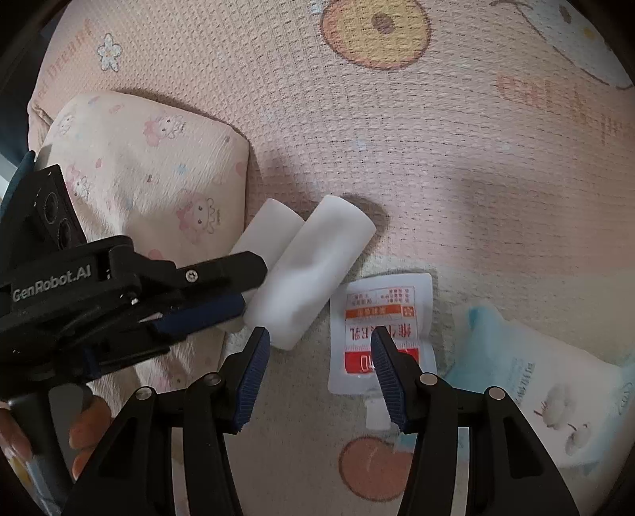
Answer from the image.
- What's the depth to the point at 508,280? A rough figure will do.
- The point at 508,280 is at a depth of 12 centimeters.
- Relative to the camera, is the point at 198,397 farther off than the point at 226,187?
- No
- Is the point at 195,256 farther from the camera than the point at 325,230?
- Yes
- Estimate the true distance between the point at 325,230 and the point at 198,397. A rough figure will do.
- The direct distance between the point at 325,230 and the point at 198,397 works out to 11 centimeters.
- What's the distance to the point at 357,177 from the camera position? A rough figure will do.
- Along the camera's viewing axis, the point at 357,177 is 15 centimeters out.
